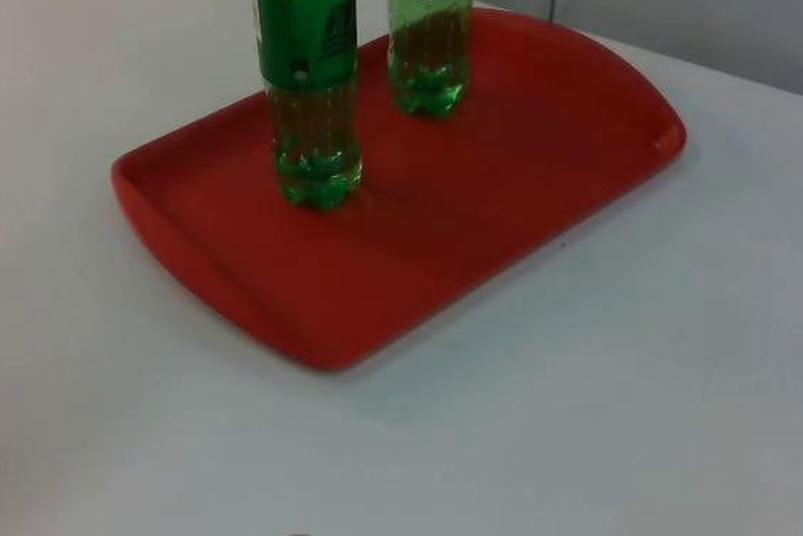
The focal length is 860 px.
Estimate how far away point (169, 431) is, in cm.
48.1
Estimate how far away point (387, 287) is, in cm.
54.6
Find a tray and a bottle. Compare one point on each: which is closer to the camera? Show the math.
Tray: at (557, 129), depth ≈ 64.9 cm
Bottle: at (305, 30), depth ≈ 49.6 cm
Depths: 49.6 < 64.9
Closer to the camera: bottle
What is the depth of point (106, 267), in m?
0.572
